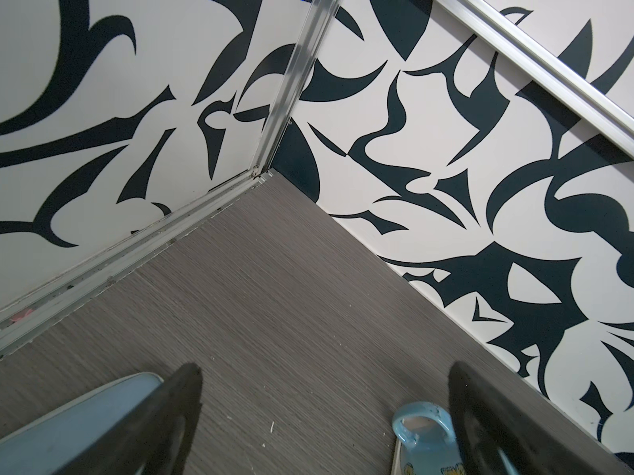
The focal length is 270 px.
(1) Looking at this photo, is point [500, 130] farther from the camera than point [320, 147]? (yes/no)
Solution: No
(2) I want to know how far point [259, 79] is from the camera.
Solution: 43.6 centimetres
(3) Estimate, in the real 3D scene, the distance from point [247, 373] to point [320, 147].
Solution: 42.2 centimetres
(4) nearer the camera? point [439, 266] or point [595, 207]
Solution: Point [595, 207]
